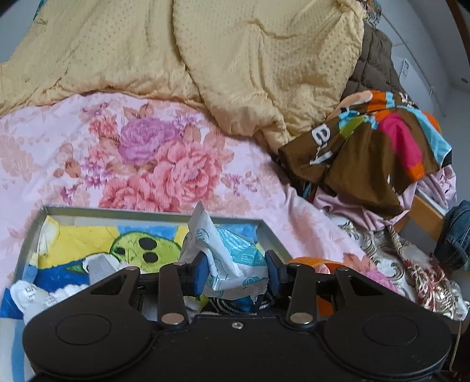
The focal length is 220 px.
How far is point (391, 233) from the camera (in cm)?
39.5
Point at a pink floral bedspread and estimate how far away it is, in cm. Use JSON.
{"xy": [108, 150], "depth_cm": 35.1}
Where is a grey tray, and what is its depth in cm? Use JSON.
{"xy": [66, 215], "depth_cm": 23.3}
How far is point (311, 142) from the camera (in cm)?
49.6
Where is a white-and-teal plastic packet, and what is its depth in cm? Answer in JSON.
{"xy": [237, 264], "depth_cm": 13.8}
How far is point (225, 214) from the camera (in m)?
0.406
